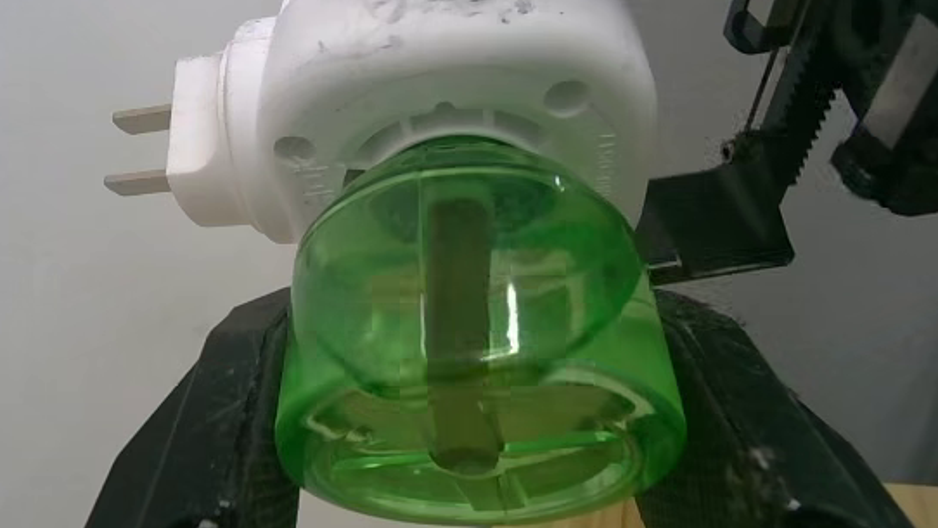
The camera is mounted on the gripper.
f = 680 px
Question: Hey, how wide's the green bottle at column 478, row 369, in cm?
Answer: Around 3.8 cm, I'd say.

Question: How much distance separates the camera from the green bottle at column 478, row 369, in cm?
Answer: Roughly 6.2 cm from the viewpoint.

